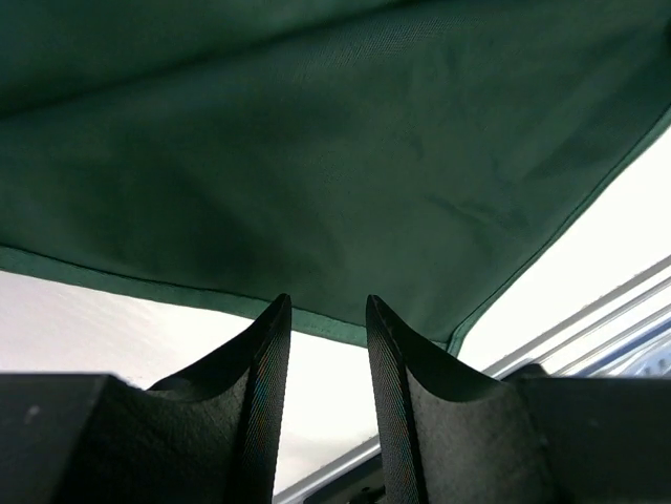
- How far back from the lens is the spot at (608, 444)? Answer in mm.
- I'd estimate 31 millimetres.
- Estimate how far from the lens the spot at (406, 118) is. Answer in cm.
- Depth: 13.9 centimetres.
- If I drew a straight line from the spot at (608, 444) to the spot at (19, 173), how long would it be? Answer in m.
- Straight line: 0.148 metres.
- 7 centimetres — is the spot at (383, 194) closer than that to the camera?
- no
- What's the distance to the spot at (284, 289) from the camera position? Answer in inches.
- Looks like 6.6 inches.
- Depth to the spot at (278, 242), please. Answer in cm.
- I'd estimate 15.5 centimetres.
